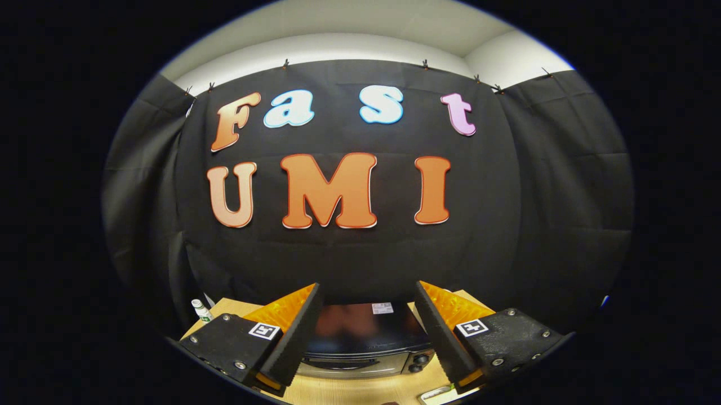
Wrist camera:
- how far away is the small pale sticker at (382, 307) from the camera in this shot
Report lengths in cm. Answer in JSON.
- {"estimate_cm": 36.4}
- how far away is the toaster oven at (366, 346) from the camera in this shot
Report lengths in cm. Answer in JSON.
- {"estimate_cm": 23.4}
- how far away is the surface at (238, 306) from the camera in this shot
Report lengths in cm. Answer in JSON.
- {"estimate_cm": 52.6}
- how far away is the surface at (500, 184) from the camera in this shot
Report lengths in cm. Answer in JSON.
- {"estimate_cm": 69.2}
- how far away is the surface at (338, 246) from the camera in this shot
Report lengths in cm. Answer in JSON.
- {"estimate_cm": 64.7}
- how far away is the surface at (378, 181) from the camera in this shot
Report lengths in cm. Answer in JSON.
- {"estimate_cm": 64.6}
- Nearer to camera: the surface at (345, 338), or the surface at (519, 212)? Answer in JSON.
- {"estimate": "surface at (345, 338)"}
